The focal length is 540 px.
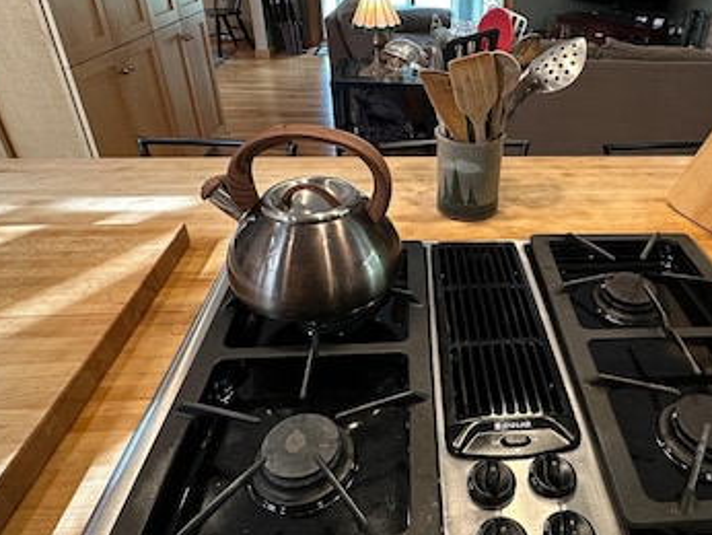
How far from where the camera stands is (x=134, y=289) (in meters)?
0.77

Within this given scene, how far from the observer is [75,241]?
867mm

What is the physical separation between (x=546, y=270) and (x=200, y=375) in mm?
462

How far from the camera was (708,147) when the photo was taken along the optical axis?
850 millimetres

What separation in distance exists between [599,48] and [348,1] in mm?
2431

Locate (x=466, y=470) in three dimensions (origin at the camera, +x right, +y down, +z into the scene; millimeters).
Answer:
(111, 193, 517)

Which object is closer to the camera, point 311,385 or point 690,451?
point 690,451

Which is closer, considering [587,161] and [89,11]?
[587,161]

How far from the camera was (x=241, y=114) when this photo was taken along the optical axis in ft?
14.2

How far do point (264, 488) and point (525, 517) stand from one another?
0.24 meters

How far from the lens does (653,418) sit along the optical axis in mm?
545

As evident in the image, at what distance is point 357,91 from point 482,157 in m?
2.52

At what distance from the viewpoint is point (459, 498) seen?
0.50 meters

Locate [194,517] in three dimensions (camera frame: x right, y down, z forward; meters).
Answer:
(-0.13, 0.21, 0.51)

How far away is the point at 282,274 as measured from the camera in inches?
25.0

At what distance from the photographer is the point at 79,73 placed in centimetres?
223

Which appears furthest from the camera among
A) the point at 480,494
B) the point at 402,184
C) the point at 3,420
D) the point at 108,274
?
the point at 402,184

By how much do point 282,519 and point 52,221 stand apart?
71 centimetres

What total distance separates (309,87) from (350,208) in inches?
179

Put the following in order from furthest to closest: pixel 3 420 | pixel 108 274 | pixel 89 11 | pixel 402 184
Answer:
pixel 89 11 → pixel 402 184 → pixel 108 274 → pixel 3 420

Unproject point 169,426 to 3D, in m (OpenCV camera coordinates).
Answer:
(-0.17, 0.16, 0.60)

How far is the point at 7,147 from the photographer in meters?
2.27
